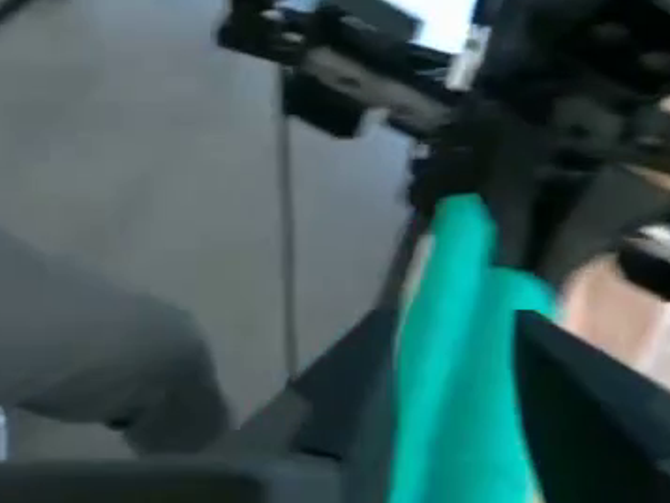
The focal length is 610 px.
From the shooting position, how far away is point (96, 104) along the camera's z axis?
1697 millimetres

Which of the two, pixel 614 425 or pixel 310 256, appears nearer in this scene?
pixel 614 425

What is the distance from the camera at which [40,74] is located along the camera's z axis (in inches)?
69.35

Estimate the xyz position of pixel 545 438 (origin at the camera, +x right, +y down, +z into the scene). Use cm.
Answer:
(3.1, 2.7, 8.7)

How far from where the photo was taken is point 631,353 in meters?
0.47

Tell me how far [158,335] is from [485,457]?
0.58 meters

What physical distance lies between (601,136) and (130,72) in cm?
178.3

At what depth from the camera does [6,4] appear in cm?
192.9

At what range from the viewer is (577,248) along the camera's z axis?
0.18m

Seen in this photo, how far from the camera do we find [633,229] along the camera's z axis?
7.56 inches

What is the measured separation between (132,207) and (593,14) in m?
1.44

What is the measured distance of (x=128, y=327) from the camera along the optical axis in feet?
2.12

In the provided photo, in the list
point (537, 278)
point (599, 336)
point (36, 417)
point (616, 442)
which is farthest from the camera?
point (36, 417)

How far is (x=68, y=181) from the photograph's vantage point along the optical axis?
5.061 ft

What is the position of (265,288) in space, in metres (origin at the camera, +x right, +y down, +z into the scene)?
(-0.149, 0.080, 1.378)

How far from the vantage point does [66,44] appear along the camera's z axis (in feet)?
6.04

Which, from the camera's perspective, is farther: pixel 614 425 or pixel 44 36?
pixel 44 36

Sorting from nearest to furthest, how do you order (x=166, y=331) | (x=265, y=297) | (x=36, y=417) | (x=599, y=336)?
(x=599, y=336)
(x=166, y=331)
(x=36, y=417)
(x=265, y=297)

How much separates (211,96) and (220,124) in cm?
11.8

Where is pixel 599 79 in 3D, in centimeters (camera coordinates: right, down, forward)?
(8.8, -5.7, 19.0)

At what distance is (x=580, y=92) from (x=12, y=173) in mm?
1610

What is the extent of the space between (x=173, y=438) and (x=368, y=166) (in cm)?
100.3
